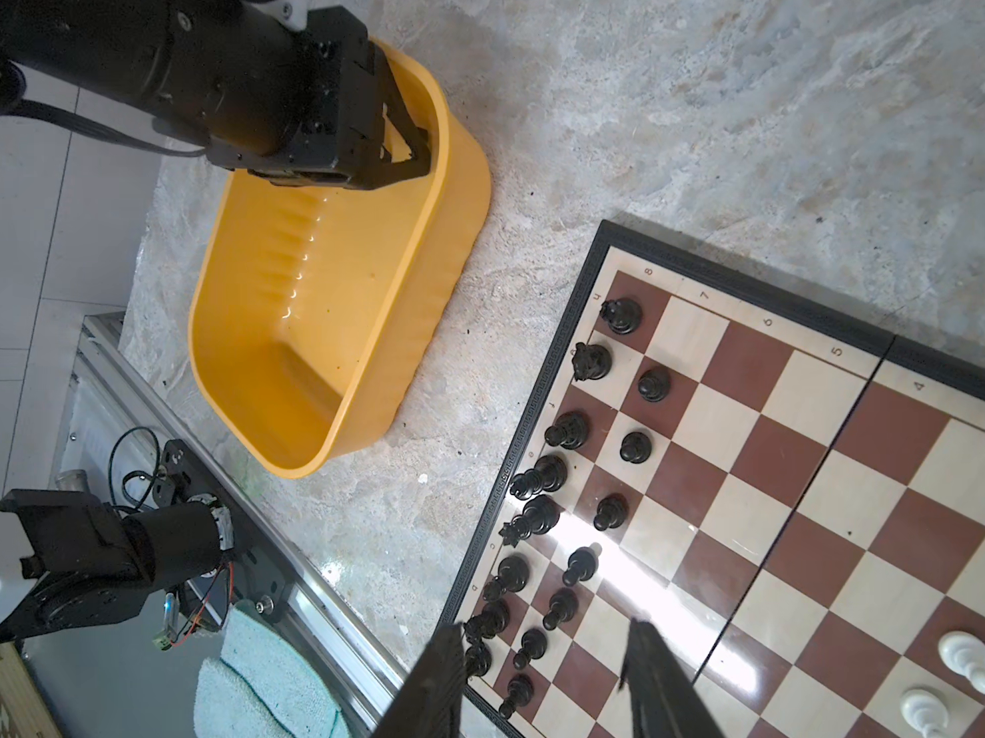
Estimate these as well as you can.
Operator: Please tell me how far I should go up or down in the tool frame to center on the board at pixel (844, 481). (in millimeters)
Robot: It's 35 millimeters down in the gripper's frame.
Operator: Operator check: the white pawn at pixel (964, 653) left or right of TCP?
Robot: That's right.
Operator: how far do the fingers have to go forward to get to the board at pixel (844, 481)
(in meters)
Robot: Roughly 0.100 meters.
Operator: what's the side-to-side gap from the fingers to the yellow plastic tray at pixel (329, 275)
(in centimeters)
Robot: From here, 16.3 centimeters left.
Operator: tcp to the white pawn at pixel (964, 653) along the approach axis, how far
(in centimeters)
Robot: Approximately 5.5 centimeters.
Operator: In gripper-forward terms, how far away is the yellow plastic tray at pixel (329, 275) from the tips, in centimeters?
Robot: I'd say 29.0 centimeters.
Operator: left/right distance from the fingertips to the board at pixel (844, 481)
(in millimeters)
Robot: My estimate is 137 millimeters right.
